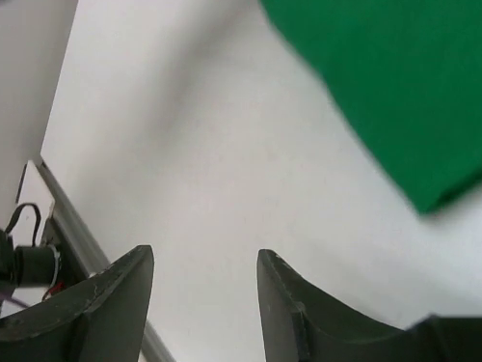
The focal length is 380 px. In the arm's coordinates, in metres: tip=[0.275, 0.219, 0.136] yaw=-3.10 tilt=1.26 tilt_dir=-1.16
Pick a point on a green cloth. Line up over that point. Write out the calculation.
Green cloth: at (418, 58)
Spot straight below the gripper: (355, 272)
Offset right in the picture ≈ 0.053 m
Offset up in the picture ≈ 0.113 m
Picture right, in the arm's axes = (cos(yaw), sin(yaw)) = (cos(-3.10), sin(-3.10)) = (-0.999, -0.042)
Picture up, in the arm's axes = (-sin(yaw), cos(yaw)) = (0.042, -0.999)
Move = offset right × picture right + offset up × picture up = 0.053 × (-0.999, -0.042) + 0.113 × (0.042, -0.999) = (-0.048, -0.115) m
New position = tip + move = (0.275, 0.219) + (-0.048, -0.115) = (0.227, 0.104) m
Length of the move = √((-0.048)² + (-0.115)²) = 0.125 m
Lined up before moving (within 0.02 m)? 0.125 ≥ 0.02, so no
